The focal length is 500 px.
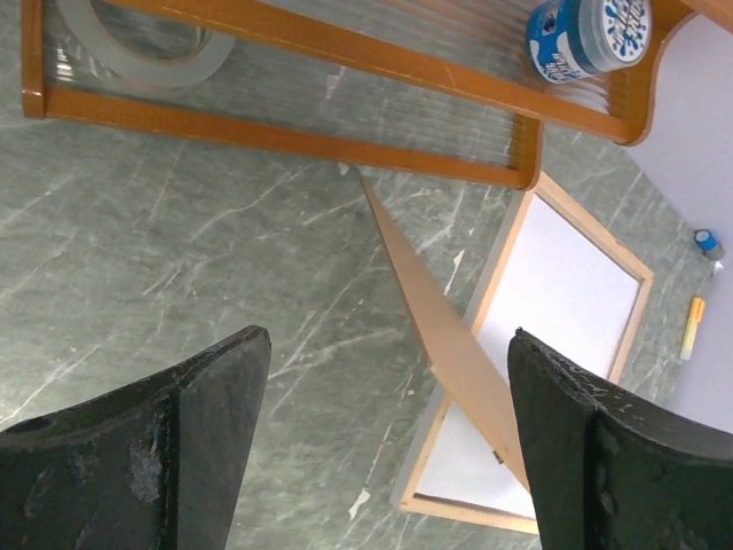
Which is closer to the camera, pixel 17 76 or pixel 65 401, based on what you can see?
pixel 17 76

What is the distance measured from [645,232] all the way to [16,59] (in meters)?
0.813

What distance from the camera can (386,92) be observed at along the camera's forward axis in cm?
50.4

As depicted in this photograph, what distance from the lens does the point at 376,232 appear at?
51.8 cm

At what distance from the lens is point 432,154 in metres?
0.541

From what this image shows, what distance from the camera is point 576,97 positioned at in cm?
42.3

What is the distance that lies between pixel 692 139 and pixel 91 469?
0.771m

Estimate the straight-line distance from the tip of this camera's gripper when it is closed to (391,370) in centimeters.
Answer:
40.7

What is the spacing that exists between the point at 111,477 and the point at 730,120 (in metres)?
0.728

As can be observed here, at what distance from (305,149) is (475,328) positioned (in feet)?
0.953

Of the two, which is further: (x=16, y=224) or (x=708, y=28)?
(x=708, y=28)

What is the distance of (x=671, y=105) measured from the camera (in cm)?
59.5

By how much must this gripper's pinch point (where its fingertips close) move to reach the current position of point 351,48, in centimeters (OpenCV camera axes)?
(-1.5, -15.9, 16.1)

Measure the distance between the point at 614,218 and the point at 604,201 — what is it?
0.039 m

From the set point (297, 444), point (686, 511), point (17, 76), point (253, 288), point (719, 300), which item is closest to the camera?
point (686, 511)

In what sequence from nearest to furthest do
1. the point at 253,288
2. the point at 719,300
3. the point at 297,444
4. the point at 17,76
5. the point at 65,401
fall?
the point at 17,76, the point at 65,401, the point at 253,288, the point at 297,444, the point at 719,300

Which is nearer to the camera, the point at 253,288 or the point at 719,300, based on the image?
the point at 253,288

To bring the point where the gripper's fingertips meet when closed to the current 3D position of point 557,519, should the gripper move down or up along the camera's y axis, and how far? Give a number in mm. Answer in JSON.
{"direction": "down", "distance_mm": 32}

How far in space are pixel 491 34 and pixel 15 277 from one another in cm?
39.8

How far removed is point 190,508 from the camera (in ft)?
0.326

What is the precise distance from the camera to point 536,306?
0.657 m

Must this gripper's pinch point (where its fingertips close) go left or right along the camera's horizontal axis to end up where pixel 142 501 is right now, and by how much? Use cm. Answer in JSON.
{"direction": "left", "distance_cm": 4.2}

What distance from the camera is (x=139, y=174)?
1.322 ft

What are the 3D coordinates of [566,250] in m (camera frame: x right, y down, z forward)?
(0.282, -0.035, 0.675)

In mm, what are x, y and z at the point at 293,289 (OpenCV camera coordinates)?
(-68, 14, 478)

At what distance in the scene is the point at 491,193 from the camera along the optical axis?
23.36 inches

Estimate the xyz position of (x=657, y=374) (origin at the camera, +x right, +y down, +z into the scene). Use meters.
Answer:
(0.525, 0.178, 0.843)
